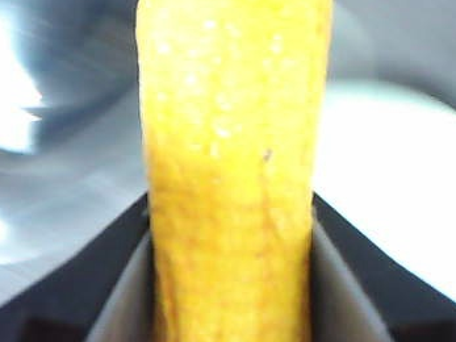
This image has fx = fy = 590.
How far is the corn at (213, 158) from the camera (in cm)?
10.9
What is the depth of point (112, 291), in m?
0.093
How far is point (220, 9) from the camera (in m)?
0.101
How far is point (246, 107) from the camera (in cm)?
10.0
